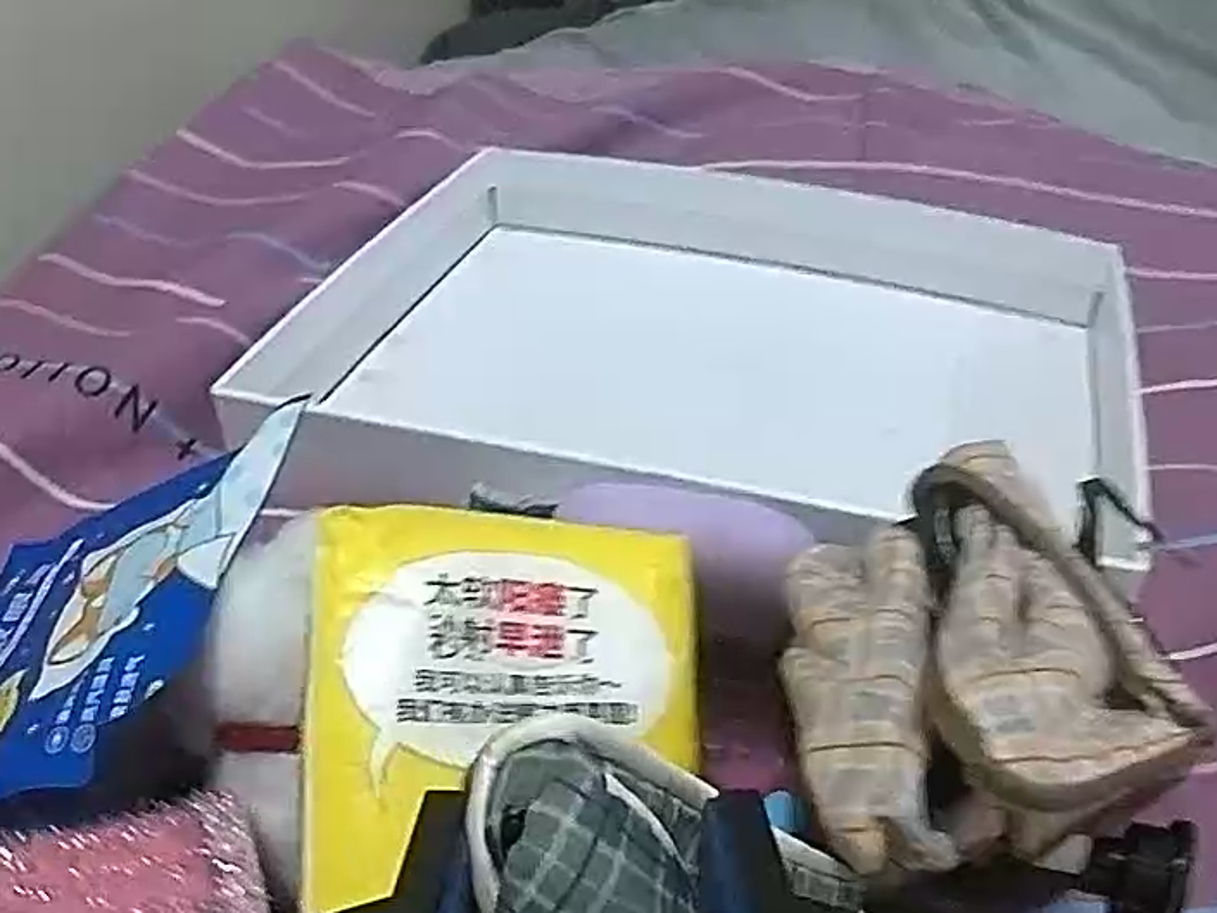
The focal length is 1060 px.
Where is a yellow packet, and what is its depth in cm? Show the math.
Location: (453, 623)
Edge pixels: (304, 717), (696, 717)
Span in the image = 696 - 304 = 392 px
Real span ≈ 6.5 cm
Depth = focal length · real span / span in the image = 1060 · 6.5 / 392 = 17.6 cm
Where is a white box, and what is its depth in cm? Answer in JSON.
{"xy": [567, 320], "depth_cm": 39.7}
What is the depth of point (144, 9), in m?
0.577
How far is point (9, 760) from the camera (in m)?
0.189
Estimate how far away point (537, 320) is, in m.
0.397
